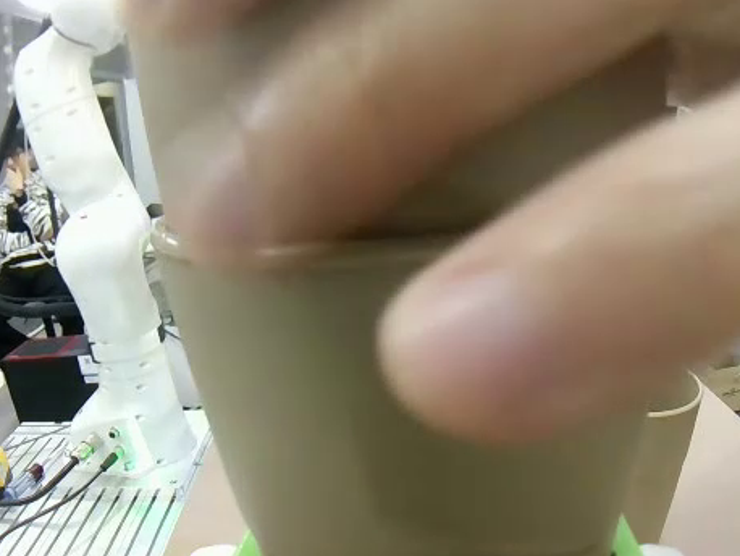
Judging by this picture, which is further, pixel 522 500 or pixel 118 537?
pixel 118 537

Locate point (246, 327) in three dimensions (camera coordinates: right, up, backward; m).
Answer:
(-0.016, -0.006, -0.072)

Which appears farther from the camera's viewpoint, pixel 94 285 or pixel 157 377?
pixel 157 377

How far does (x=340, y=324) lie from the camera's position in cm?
6.8

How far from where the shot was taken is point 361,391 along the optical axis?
0.220ft

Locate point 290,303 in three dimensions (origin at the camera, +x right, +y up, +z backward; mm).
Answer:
(-10, -3, -70)

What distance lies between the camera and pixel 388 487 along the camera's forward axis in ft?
0.238

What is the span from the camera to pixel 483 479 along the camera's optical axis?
2.83 inches

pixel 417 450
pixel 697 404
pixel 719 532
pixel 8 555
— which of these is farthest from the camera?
pixel 8 555

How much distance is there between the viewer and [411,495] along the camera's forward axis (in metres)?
0.073

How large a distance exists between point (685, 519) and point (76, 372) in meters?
2.142

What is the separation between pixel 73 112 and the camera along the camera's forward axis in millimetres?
683

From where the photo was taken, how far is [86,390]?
80.43 inches

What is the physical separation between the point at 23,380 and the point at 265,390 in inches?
93.79

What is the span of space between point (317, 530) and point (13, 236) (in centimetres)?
340.5

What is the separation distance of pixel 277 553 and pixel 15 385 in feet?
7.843

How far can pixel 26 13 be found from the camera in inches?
153.19

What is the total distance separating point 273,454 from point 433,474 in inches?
0.85

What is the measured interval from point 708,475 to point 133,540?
0.675 metres

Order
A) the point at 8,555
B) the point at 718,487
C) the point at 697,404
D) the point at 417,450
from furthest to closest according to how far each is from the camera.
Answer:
the point at 8,555 → the point at 718,487 → the point at 697,404 → the point at 417,450

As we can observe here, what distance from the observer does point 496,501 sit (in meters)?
0.074

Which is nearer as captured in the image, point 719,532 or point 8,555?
point 719,532

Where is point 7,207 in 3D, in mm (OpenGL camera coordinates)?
(-2017, 429, -2796)
